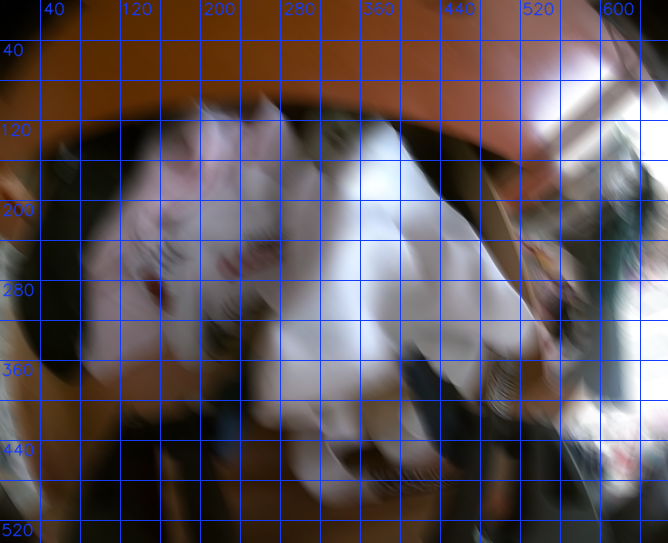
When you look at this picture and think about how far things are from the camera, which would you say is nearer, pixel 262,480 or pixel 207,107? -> Pixel 207,107 is nearer the lens.
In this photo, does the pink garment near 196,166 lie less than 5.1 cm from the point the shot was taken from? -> No.
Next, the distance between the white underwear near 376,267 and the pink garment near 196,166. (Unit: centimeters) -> Close to 9 cm.
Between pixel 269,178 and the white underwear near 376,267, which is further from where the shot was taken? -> Pixel 269,178.
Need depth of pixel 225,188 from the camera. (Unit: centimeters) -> The camera is 11 cm from pixel 225,188.
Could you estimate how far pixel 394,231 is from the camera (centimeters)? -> Roughly 11 cm.
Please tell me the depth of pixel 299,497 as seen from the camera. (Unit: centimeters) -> The camera is 12 cm from pixel 299,497.
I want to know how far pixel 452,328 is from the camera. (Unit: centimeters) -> Roughly 10 cm from the viewpoint.
